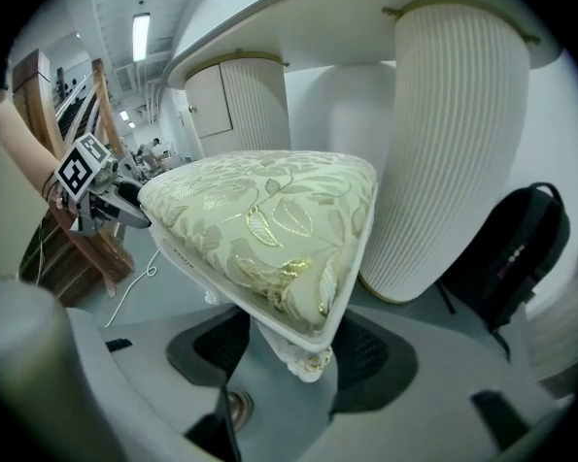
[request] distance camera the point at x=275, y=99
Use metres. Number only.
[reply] 0.391
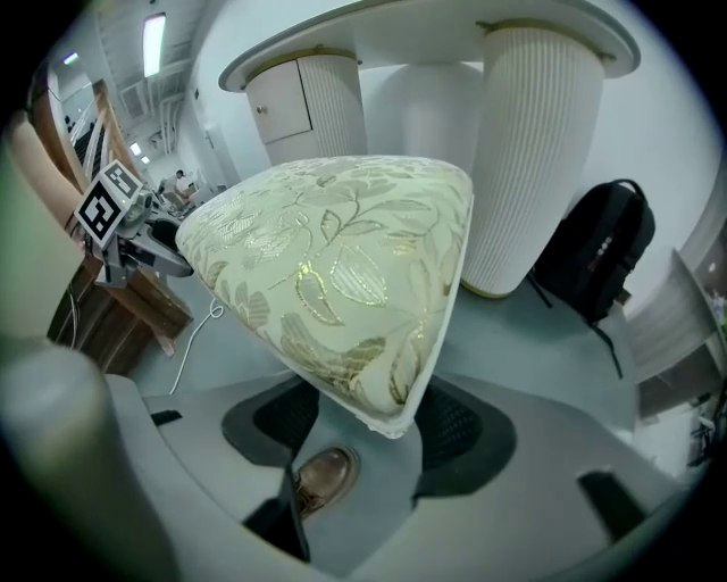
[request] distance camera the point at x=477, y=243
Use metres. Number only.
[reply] 0.414
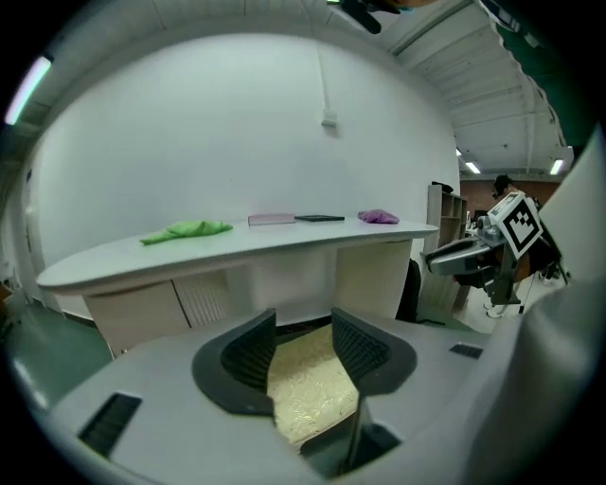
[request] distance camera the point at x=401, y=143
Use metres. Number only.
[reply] 0.832
